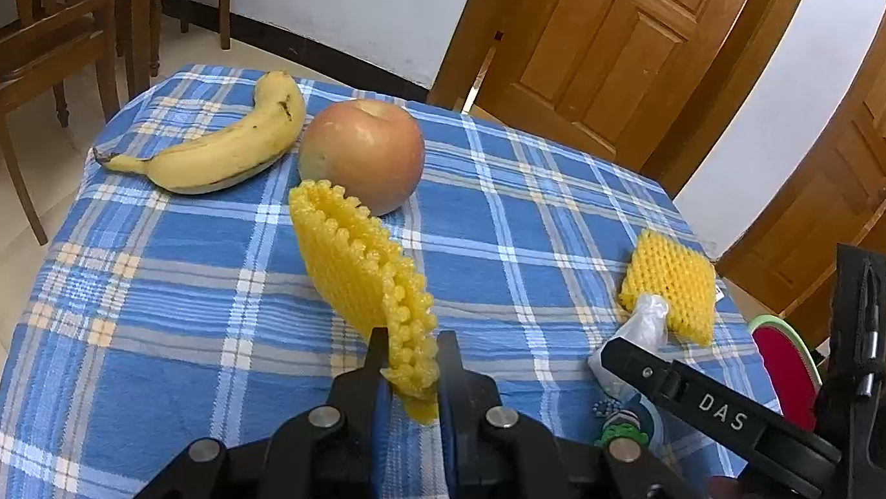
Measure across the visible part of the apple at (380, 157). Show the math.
Real span ≈ 6.6 cm
Edges: (310, 122), (420, 177)
Span in the image = sqrt((420 - 310)^2 + (177 - 122)^2) = 123 px
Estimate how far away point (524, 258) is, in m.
0.255
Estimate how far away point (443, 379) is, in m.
0.092
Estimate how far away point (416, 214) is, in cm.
24.8
